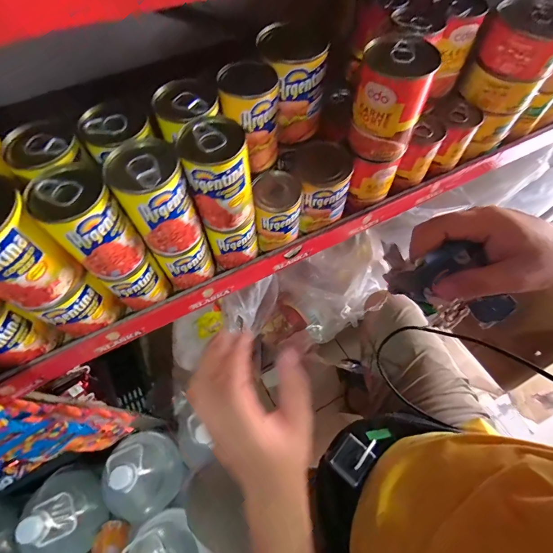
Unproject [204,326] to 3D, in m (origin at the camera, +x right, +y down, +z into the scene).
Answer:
(-0.184, 0.129, 0.836)

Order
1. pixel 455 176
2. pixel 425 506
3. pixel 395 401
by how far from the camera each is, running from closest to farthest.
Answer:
pixel 425 506, pixel 455 176, pixel 395 401

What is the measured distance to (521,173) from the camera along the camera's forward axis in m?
0.71

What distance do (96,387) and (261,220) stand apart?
0.65 meters

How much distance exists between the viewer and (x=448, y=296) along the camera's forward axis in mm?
278

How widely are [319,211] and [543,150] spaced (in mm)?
625

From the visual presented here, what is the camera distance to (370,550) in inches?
14.11

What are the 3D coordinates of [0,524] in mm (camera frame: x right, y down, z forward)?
(-578, 519, 681)

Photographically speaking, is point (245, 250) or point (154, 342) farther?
point (154, 342)

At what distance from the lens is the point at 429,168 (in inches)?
16.63

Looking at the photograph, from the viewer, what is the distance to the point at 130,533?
2.186ft

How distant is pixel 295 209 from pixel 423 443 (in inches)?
12.61

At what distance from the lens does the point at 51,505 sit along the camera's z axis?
0.63 m

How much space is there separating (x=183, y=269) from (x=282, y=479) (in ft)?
0.69

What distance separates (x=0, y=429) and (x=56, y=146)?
0.783 feet

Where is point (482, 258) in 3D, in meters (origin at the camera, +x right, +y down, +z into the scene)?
(0.177, -0.016, 0.279)

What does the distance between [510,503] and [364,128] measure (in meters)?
0.37

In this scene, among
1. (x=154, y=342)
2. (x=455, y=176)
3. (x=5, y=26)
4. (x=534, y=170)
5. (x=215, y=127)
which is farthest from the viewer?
(x=154, y=342)

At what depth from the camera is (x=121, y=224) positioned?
0.825 ft

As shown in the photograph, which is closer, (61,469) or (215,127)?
(215,127)

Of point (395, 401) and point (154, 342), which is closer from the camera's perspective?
point (395, 401)

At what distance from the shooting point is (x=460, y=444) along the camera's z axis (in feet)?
1.25

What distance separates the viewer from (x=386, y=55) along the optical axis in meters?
0.28
